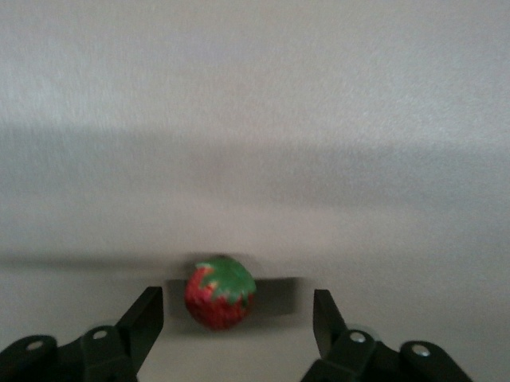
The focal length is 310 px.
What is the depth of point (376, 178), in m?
0.154
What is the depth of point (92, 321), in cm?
15.6
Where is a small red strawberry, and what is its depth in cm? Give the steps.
Pixel: (220, 288)
Endpoints: (204, 326), (235, 260)
Size in pixels = √((235 - 204)² + (326 - 260)²) = 73 px
Physical size ≈ 3.2 cm
Distance from the camera = focal length · physical size / size in pixels = 310 · 3.2 / 73 = 13.6 cm
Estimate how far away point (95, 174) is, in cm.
14.4
